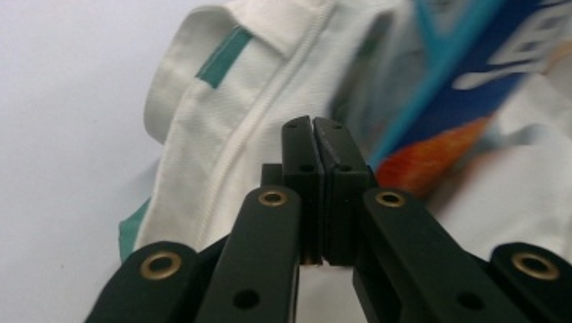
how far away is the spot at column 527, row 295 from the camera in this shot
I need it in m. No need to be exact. Roughly 0.06 meters.
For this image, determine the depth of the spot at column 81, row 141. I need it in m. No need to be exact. Estimated at 0.22 meters.
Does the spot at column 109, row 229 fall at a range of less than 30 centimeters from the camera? Yes
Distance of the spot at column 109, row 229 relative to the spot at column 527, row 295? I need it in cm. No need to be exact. The distance is about 20 centimeters.
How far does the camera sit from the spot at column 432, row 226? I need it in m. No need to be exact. That's 0.07 meters.
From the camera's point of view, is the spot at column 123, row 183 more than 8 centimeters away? Yes
